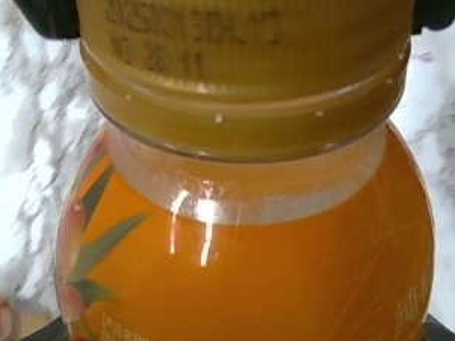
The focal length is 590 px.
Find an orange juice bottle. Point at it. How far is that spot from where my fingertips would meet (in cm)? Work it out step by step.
Where the fingertips would meet: pixel (252, 297), depth ≈ 14.9 cm
Orange juice bottle: pixel (245, 249), depth ≈ 7.0 cm
Ahead = object depth - fingertip depth = 7.0 - 14.9 = -7.9 cm
Right of the fingertips ≈ 0.3 cm
Down from the fingertips ≈ -1.6 cm
Straight-line distance = sqrt(ahead^2 + right^2 + down^2) = sqrt((-7.9)^2 + 0.3^2 + (-1.6)^2) = 8.1 cm
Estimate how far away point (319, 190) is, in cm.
7.1
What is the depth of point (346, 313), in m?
0.075
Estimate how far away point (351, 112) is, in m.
0.064
